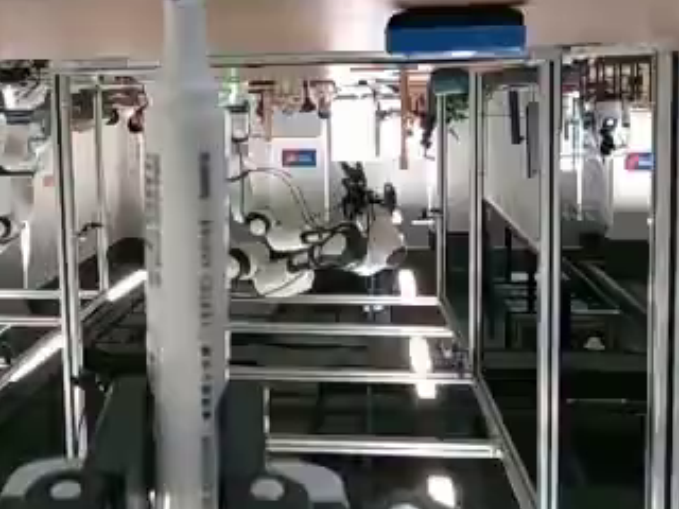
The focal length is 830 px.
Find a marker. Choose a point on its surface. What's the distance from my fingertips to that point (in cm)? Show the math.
Where the fingertips would meet: pixel (191, 423), depth ≈ 15.6 cm
Marker: pixel (185, 153), depth ≈ 13.5 cm
Forward = object depth - fingertip depth = 13.5 - 15.6 = -2.1 cm
Right of the fingertips ≈ 0.0 cm
Down from the fingertips ≈ -5.1 cm
Straight-line distance = sqrt(forward^2 + right^2 + down^2) = sqrt((-2.1)^2 + 0.0^2 + (-5.1)^2) = 5.5 cm
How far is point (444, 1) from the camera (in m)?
0.601
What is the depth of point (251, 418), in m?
0.132
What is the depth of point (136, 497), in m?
0.125
